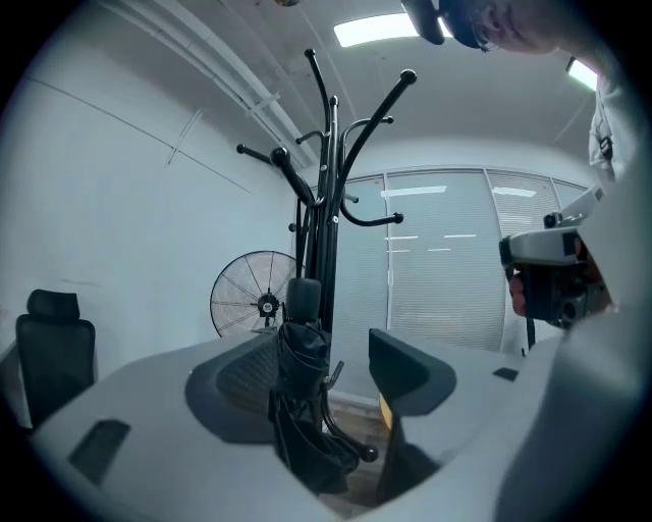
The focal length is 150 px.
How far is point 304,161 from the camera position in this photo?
181.6cm

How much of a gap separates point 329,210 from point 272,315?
1.001 meters

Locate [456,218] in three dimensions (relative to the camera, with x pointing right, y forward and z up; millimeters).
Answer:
(1186, 1127, 368)

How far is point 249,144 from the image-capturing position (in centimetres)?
146.8

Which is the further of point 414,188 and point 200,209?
point 414,188

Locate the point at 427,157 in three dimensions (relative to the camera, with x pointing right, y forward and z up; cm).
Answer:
(108.9, 130.4, 110.0)

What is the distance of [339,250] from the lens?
1529 mm

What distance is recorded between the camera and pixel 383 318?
1268 millimetres

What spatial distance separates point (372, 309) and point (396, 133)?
2077 mm

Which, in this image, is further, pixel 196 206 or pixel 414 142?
pixel 414 142

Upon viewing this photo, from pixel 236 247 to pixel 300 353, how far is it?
1514mm

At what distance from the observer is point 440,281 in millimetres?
1127

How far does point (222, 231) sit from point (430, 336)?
6.772 ft

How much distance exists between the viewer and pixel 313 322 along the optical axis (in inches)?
6.69

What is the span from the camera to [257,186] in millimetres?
1638

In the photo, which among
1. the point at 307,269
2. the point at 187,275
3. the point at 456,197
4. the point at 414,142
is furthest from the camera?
the point at 414,142

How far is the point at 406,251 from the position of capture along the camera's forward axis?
50.25 inches

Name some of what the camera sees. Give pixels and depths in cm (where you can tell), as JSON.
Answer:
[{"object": "umbrella", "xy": [301, 399]}, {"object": "coat stand", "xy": [327, 194], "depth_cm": 23.5}]
